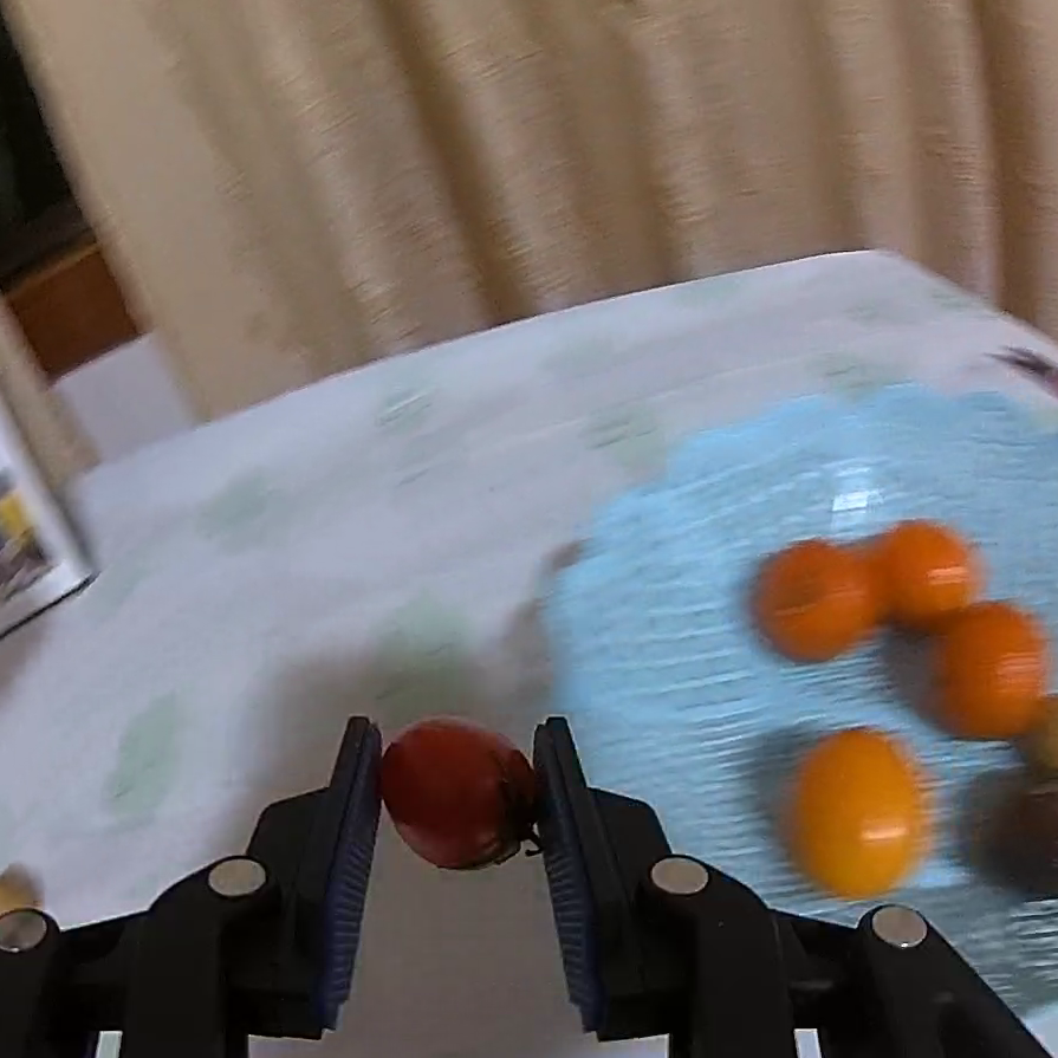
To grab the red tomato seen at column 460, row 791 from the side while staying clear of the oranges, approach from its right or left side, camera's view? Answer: left
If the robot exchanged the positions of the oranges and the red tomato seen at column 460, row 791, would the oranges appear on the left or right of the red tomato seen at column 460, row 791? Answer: left
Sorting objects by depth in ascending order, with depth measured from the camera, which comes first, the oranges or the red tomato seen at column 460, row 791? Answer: the red tomato
